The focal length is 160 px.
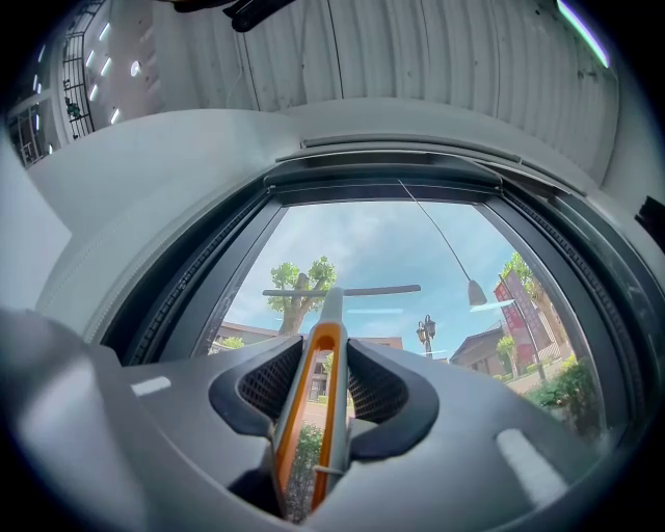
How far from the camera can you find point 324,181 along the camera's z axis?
1.442ft

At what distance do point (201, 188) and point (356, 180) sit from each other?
1.340 ft

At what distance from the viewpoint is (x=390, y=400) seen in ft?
0.17

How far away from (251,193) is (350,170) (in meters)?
0.30

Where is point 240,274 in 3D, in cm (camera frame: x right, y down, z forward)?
(-20.4, 2.9, 33.2)

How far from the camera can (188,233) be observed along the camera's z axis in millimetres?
251

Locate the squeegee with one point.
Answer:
(324, 358)

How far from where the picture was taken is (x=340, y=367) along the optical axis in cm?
8.1

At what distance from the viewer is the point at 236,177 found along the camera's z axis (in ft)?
1.30

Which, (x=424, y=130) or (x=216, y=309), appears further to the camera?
(x=424, y=130)

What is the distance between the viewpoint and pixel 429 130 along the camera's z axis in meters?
0.79

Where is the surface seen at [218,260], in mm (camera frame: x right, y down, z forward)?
(-219, -4, 274)

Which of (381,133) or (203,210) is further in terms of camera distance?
(381,133)

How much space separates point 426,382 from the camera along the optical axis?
4.2 cm

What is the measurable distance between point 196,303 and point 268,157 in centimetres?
61.5

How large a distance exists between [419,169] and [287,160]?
0.50 metres

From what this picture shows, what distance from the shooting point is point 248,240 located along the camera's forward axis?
0.36 meters

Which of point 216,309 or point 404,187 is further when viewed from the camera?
point 404,187
